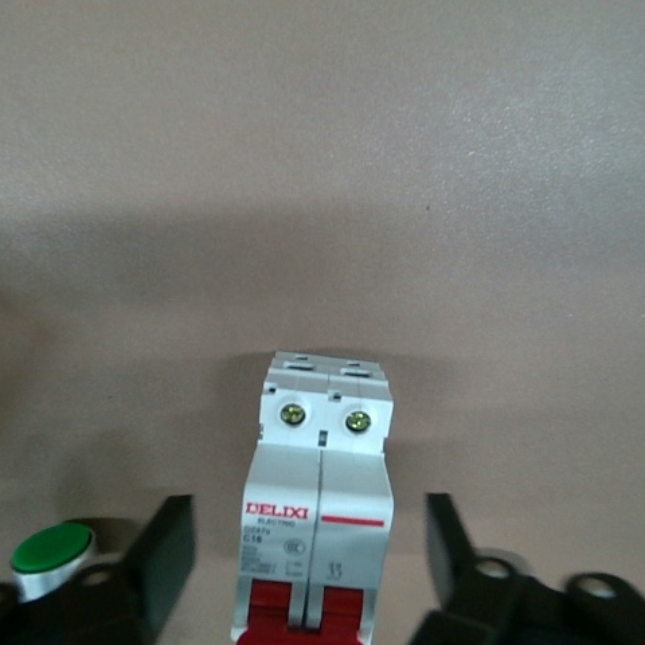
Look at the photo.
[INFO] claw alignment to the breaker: Right: 0 cm; up: 2 cm.
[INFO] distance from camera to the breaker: 13 cm.
